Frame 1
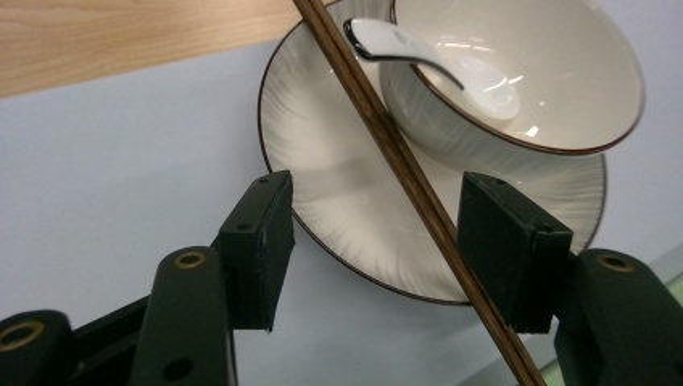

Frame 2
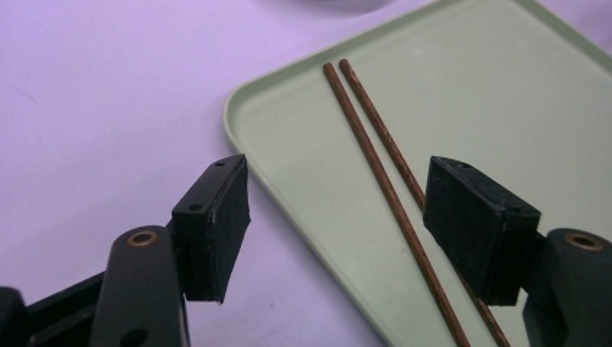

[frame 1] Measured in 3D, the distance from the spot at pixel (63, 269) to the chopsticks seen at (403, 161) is 0.157 meters.
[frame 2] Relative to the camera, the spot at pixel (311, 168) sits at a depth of 0.195 meters.
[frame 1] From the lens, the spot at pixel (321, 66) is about 0.199 meters away.
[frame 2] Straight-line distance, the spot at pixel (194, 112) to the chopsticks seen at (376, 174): 0.124 meters.
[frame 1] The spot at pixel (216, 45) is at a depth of 0.227 meters.
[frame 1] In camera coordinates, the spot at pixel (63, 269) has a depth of 0.152 meters.
